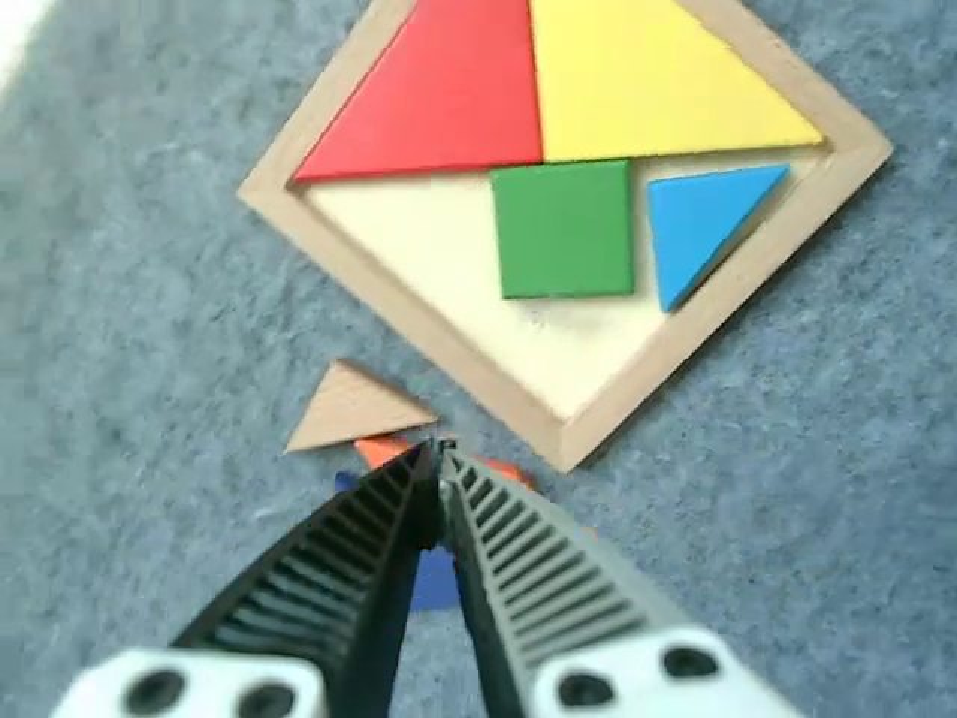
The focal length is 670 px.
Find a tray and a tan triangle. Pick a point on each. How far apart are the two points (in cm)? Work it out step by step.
Tray: at (419, 247), depth: about 18.9 cm
Tan triangle: at (352, 412), depth: about 19.6 cm
Gap in the image plane: about 5.1 cm
Depth gap = 19.6 - 18.9 = 0.7 cm
Straight-line distance = sqrt(gap in the image plane^2 + depth gap^2) = sqrt(5.1^2 + 0.7^2) = 5.1 cm
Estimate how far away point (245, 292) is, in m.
0.202
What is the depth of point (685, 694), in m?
0.070
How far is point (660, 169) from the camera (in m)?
0.174
